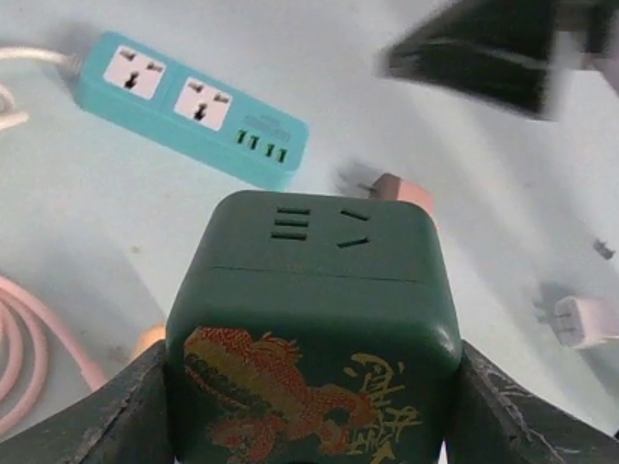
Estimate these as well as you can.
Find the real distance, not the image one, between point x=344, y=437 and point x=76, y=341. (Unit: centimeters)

Roughly 29.0 centimeters.

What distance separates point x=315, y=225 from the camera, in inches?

Roughly 5.7 inches.

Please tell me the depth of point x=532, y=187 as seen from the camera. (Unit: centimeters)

Roughly 60.0 centimeters.

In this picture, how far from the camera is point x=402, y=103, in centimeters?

Roughly 57.9 centimeters.

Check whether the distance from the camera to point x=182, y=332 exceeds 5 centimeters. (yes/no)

Yes.

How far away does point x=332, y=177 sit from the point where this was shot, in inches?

Roughly 20.2 inches.

